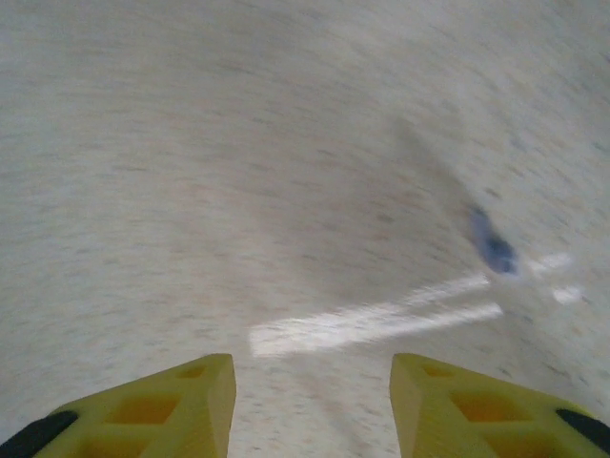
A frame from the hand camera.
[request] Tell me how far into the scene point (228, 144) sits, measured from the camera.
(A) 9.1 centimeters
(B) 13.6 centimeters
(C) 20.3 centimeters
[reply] C
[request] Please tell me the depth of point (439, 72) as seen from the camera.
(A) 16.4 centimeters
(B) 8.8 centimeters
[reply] A
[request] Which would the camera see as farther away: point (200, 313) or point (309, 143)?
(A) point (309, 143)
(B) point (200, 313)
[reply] B
